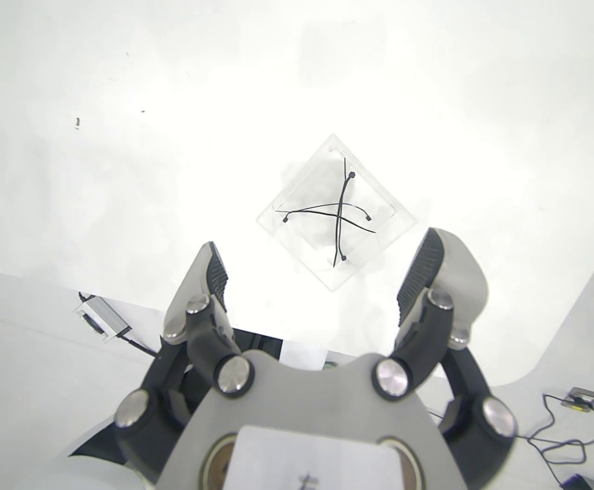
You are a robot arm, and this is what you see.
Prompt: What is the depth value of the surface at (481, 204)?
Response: About 0.187 m.

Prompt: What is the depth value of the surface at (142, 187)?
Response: About 0.227 m.

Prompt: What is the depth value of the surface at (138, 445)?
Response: About 0.056 m.

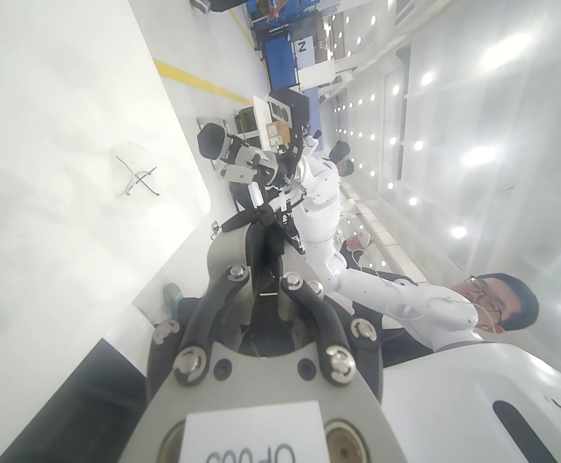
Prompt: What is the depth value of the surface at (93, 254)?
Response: About 0.284 m.

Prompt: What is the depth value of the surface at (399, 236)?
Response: About 5.632 m.

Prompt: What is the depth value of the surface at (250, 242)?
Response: About 0.116 m.

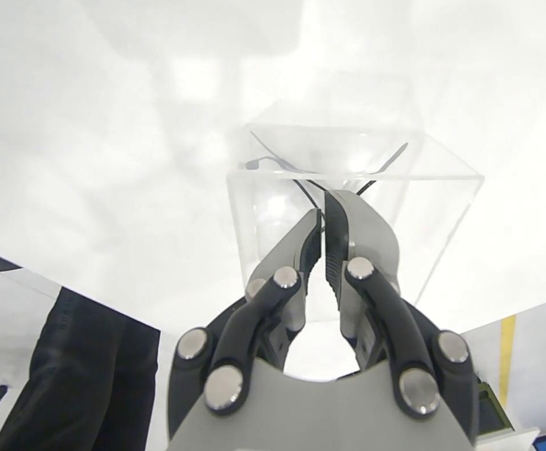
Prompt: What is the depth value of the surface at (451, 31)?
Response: About 0.085 m.

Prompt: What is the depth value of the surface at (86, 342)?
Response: About 0.703 m.

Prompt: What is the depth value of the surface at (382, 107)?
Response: About 0.107 m.

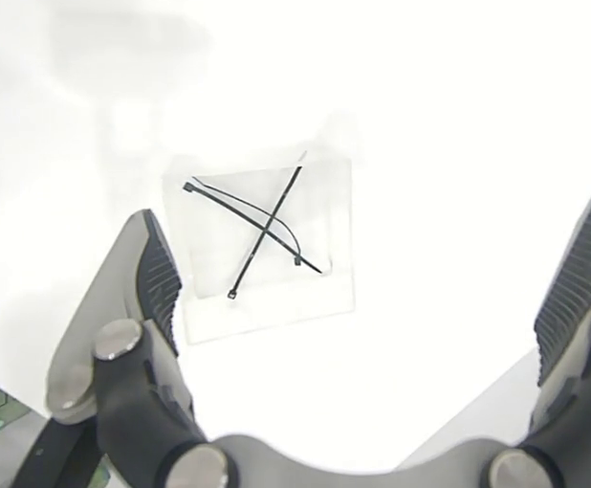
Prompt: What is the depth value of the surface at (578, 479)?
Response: About 0.060 m.

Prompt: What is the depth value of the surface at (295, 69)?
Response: About 0.235 m.

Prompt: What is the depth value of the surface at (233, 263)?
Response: About 0.278 m.

